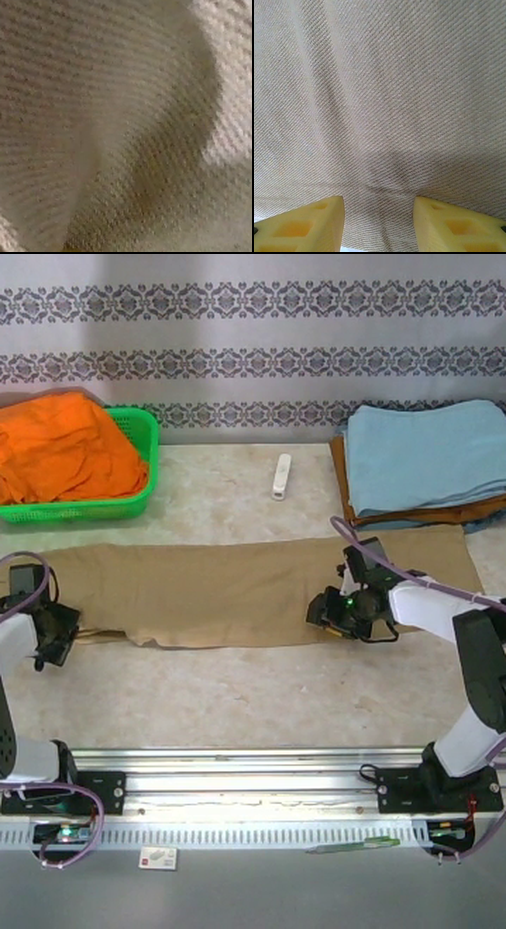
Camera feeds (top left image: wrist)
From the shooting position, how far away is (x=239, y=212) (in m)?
0.102

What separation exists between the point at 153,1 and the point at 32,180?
0.034 meters

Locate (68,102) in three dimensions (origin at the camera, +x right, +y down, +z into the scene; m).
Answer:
(-0.009, -0.004, 0.081)

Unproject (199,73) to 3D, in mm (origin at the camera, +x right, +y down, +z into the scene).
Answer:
(12, -9, 90)

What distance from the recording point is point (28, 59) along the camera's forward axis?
0.236 feet

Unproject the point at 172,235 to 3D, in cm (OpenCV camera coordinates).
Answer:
(0.8, 2.1, 10.2)

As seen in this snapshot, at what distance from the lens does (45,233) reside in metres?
0.078

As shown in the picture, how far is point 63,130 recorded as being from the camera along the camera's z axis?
0.266 feet

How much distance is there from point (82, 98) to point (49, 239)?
0.076ft

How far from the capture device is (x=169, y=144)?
9.5 cm

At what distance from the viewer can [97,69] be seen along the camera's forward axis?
0.082 m

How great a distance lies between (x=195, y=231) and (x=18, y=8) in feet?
0.188

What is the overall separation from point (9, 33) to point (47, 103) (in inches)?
0.54

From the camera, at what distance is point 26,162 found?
7.5 centimetres

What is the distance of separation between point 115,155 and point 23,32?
32 millimetres

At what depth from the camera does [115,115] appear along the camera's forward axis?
0.088 m

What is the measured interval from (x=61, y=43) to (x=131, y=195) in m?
0.034

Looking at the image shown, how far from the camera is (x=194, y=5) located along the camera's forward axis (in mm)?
84
